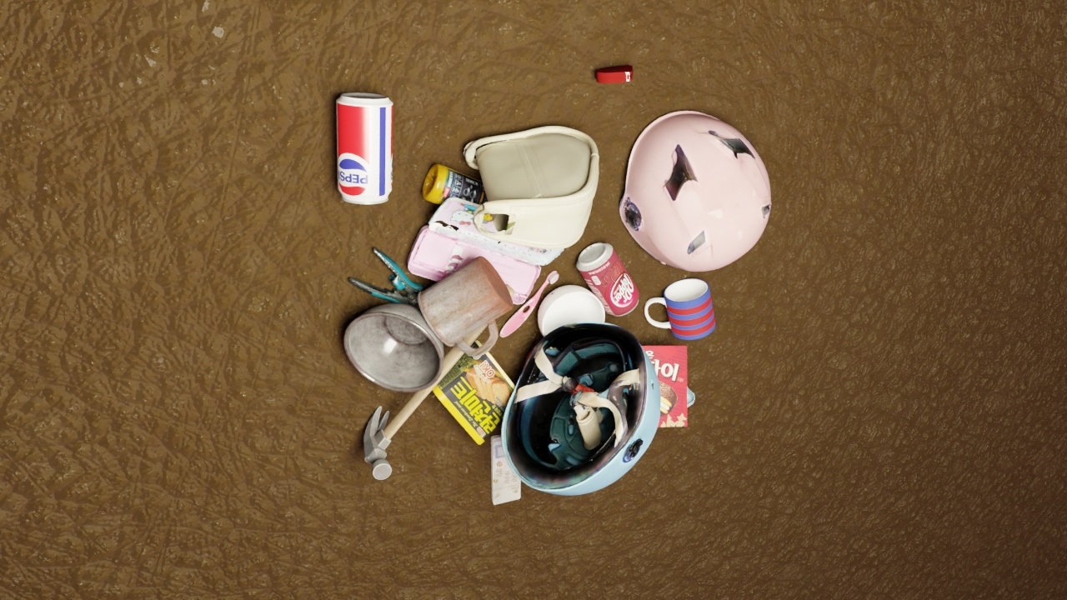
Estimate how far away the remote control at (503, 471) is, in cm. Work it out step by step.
Opposite edges: (498, 434), (499, 504)
Physical size across the view ≈ 12.0 cm
Apparent size = √((499 - 498)² + (504 - 434)²) = 70 px
Focal length ≈ 760 px
Depth = focal length × physical size / apparent size = 760 × 12.0 / 70 = 130.3 cm
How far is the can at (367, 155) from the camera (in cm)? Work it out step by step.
Opposite edges: (364, 93), (364, 205)
Physical size across the view ≈ 14.5 cm
Apparent size = 205 - 93 = 112 px
Depth = focal length × physical size / apparent size = 760 × 14.5 / 112 = 98.4 cm
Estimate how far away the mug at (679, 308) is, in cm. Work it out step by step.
Opposite edges: (643, 309), (713, 309)
Physical size across the view ≈ 11.8 cm
Apparent size = 713 - 643 = 70 px
Depth = focal length × physical size / apparent size = 760 × 11.8 / 70 = 128.1 cm
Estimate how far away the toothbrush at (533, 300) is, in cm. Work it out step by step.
Opposite edges: (558, 273), (501, 337)
Physical size across the view ≈ 13.5 cm
Apparent size = √((558 - 501)² + (337 - 273)²) = 86 px
Depth = focal length × physical size / apparent size = 760 × 13.5 / 86 = 119.3 cm
